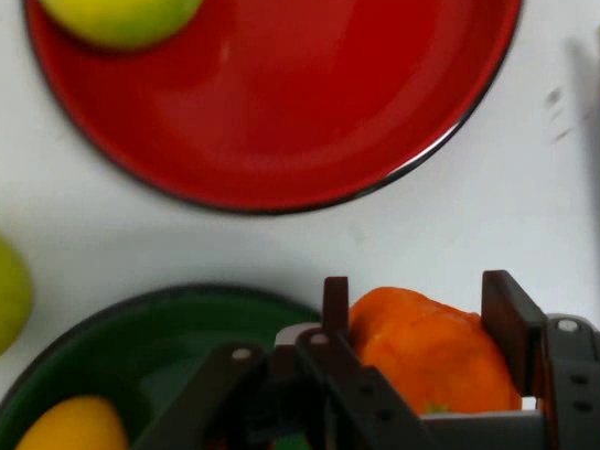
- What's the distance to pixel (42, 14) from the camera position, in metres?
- It's roughly 0.346 m from the lens.
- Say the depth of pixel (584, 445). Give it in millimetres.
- The camera is 99 mm from pixel (584, 445).
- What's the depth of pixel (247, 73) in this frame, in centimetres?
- 35.0 cm or so.
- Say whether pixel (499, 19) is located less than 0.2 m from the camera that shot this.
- nope
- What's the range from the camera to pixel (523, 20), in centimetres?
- 35.1 cm, roughly.
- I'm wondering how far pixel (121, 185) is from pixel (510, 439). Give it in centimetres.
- I get 28.2 cm.
